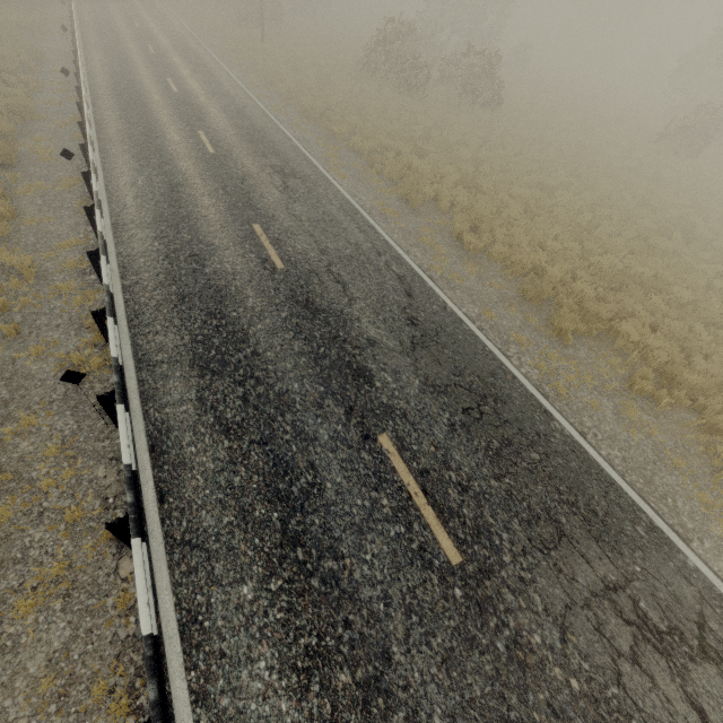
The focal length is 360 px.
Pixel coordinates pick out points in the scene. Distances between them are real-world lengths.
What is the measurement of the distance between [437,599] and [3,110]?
2101 centimetres

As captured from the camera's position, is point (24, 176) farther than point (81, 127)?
No

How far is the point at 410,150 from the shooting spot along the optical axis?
16672 mm

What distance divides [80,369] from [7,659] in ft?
13.9

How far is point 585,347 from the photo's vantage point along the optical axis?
915 centimetres

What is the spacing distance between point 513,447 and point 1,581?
7669 millimetres

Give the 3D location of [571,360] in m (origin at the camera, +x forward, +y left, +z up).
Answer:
(8.64, -5.01, 0.01)

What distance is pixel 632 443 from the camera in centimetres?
733

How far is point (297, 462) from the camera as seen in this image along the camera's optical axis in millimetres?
5820

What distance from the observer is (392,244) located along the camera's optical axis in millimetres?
10859

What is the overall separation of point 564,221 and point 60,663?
1701cm

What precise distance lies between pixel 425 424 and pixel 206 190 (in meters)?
9.99

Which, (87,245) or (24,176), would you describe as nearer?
(87,245)

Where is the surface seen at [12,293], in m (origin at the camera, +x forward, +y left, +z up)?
(7.76, 7.48, 1.47)

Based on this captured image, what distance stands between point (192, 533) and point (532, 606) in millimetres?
4760

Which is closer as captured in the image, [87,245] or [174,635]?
[174,635]

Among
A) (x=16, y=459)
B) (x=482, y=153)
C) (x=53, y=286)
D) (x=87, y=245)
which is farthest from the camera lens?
(x=482, y=153)

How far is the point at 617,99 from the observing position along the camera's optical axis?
31.2 meters

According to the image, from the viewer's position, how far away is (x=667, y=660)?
15.5 feet

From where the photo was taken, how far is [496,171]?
16.3m

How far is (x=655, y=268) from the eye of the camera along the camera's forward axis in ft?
40.6

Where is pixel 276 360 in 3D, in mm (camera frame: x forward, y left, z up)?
(7141, 1685, 11)

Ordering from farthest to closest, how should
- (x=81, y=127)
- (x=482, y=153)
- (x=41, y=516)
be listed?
1. (x=482, y=153)
2. (x=81, y=127)
3. (x=41, y=516)
